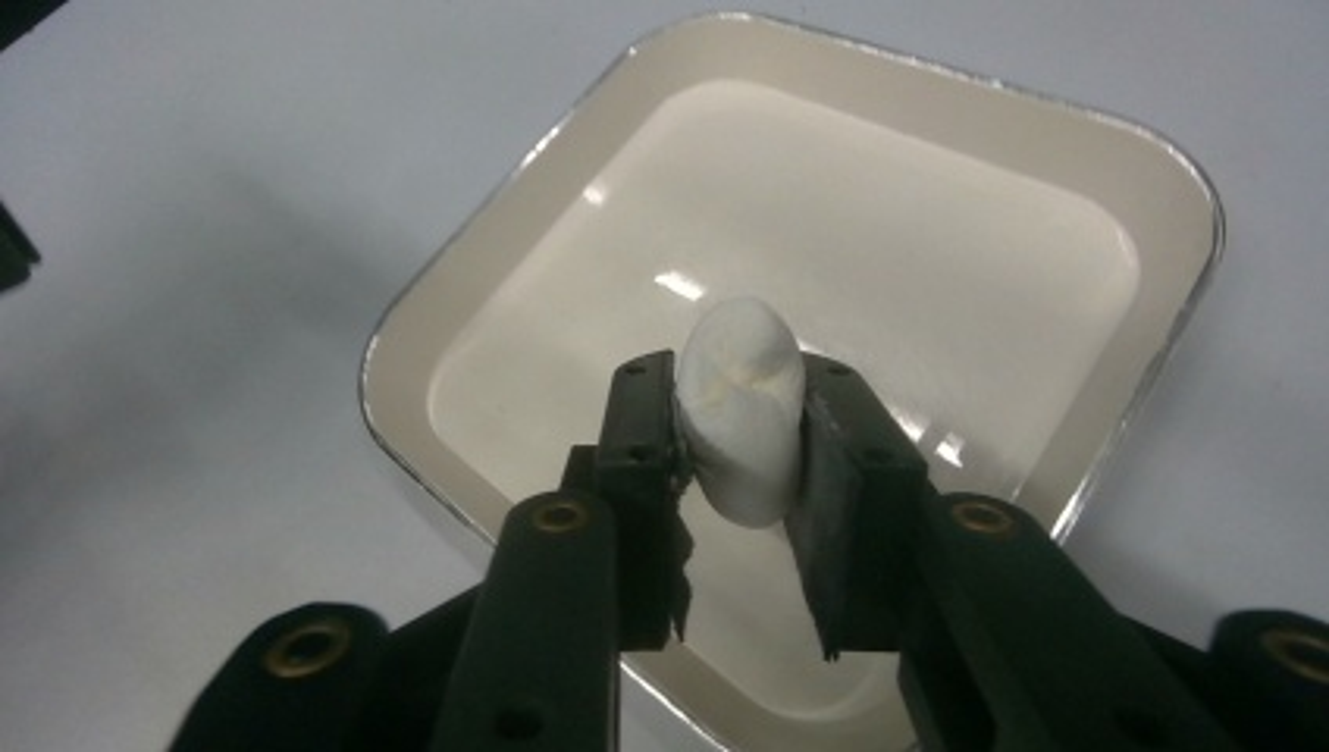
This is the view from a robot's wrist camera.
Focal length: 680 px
(1) At which pixel can you see a white square dish, and how far away, in millimeters?
Solution: (879, 205), 171 millimeters
